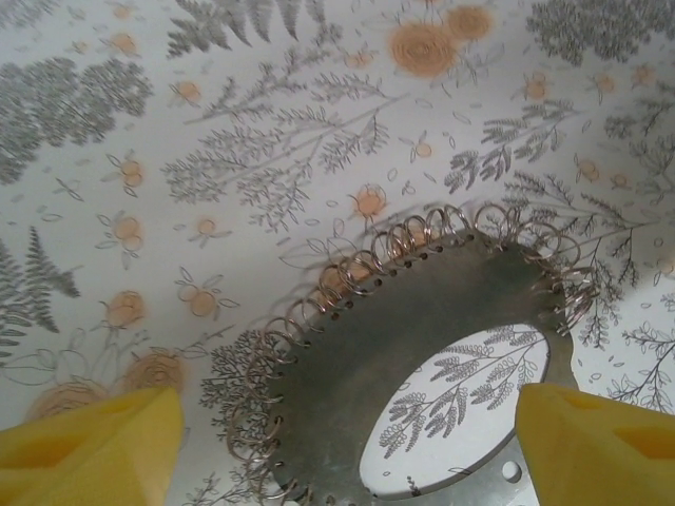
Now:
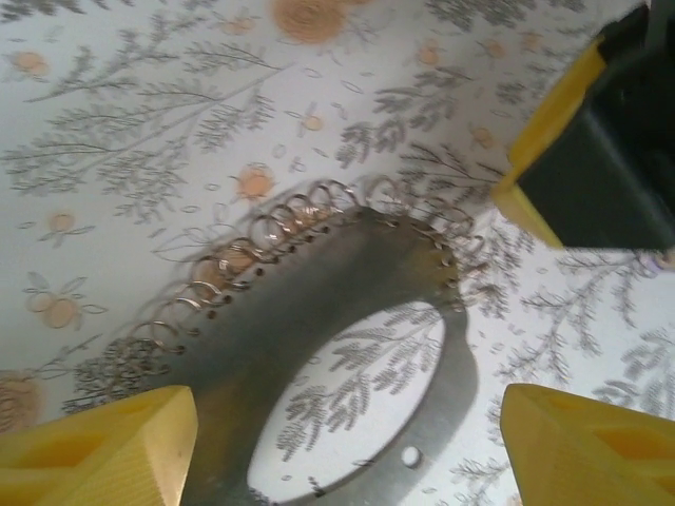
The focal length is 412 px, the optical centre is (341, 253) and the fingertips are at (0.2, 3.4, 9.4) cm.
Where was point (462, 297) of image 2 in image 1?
[566, 323]
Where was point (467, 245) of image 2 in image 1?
[572, 273]
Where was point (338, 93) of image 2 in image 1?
[447, 123]
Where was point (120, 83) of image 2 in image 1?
[258, 109]
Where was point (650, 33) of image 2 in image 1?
out of view
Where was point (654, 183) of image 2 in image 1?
out of view
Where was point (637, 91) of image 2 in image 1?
out of view
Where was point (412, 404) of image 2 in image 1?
[512, 421]
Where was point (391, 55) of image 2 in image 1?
[500, 88]
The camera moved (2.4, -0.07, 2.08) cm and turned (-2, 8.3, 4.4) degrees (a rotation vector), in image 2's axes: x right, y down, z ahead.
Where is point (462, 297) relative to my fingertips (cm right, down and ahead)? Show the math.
Same point in image 1: (566, 323)
Lens distortion: small, but the shift is too small to rely on once the turn is undone
Depth: about 20.7 cm
Right of the camera = (x - centre x) * depth / focal length = (462 - 341) * 20.7 / 412 = 6.1 cm
Down from the camera = (y - centre y) * depth / focal length = (297 - 253) * 20.7 / 412 = 2.2 cm
From the fingertips = (right, down, depth) - fingertips = (6.1, 2.2, 20.7) - (0.2, 3.4, 9.4) = (5.9, -1.2, 11.3) cm
Is that point where the fingertips would close? no
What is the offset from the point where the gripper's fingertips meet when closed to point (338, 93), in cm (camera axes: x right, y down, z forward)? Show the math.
Same point in image 1: (447, 123)
Lens distortion: small
Without the rotation = (447, 123) rotated by (2, -8.3, -4.4) degrees = (376, 105)
Shift in x = 376 - 338 = 38 px
Pixels from centre = 376 - 341 = 35 px
Depth = (focal length * move right - pixels from centre * move ahead) / shift = (412 * 2.4 - 35 * 2.08) / 38 = (988.8 - 72.8) / 38 = 916 / 38 = 24.1 cm
Right of the camera = (x - centre x) * depth / focal length = (338 - 341) * 24.1 / 412 = -0.2 cm
Down from the camera = (y - centre y) * depth / focal length = (93 - 253) * 24.1 / 412 = -9.4 cm
From the fingertips = (right, down, depth) - fingertips = (-0.2, -9.4, 24.1) - (0.2, 3.4, 9.4) = (-0.4, -12.8, 14.7) cm
Is that point where the fingertips would close? no
